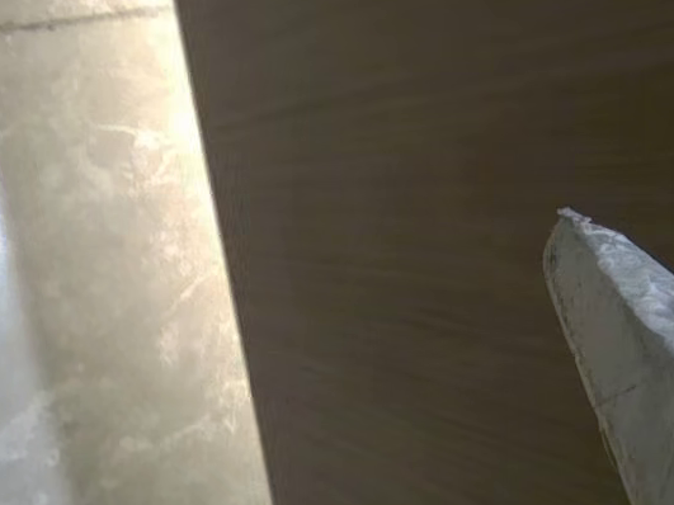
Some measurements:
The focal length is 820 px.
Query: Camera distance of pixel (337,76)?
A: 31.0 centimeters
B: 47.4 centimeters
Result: A
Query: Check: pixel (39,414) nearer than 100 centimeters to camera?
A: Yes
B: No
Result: A
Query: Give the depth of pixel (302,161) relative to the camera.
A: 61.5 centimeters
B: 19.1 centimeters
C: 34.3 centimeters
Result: C
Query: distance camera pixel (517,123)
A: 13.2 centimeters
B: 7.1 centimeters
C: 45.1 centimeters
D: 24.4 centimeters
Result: D
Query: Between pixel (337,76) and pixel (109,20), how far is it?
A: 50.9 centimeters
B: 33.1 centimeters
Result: B
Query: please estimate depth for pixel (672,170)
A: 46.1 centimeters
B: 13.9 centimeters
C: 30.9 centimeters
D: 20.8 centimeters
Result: D
